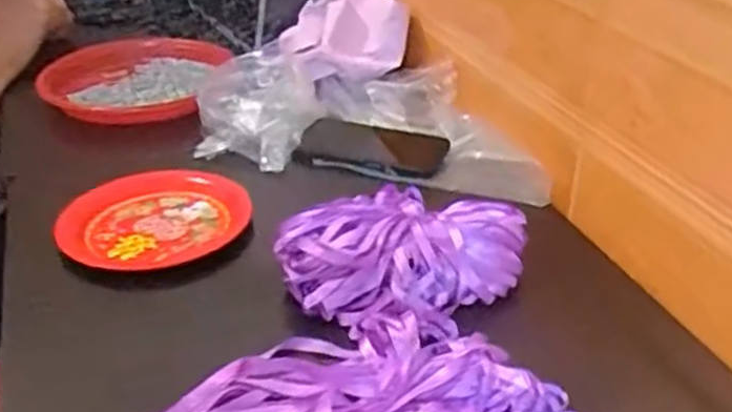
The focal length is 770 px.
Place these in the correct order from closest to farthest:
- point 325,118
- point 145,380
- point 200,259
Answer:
1. point 200,259
2. point 145,380
3. point 325,118

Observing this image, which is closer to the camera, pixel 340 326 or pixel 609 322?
pixel 340 326

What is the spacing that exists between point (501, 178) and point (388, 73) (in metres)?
0.298

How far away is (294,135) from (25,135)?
1.374 ft

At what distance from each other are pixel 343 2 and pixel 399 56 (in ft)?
0.401

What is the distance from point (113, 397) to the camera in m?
0.834

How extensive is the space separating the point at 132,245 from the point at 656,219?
1.569 ft

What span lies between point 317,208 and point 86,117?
1.686 ft

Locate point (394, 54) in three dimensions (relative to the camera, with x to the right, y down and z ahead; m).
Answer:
(0.040, -0.205, 1.052)

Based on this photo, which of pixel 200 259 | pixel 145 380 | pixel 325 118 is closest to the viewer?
pixel 200 259

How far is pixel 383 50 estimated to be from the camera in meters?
1.049

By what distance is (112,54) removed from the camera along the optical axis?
3.727ft

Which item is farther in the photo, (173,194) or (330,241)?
(173,194)

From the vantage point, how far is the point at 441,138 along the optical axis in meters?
0.887

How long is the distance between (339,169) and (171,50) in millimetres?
486

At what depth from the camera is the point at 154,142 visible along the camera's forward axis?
1.103 m

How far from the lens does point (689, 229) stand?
640 mm

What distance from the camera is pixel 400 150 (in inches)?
35.96

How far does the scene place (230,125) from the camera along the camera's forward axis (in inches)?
34.23

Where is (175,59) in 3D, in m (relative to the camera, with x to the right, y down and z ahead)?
(-0.277, -0.215, 1.179)

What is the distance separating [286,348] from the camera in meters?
0.592

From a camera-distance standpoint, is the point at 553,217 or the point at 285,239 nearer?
the point at 285,239

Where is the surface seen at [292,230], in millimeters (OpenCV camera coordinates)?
(-61, 21, 660)
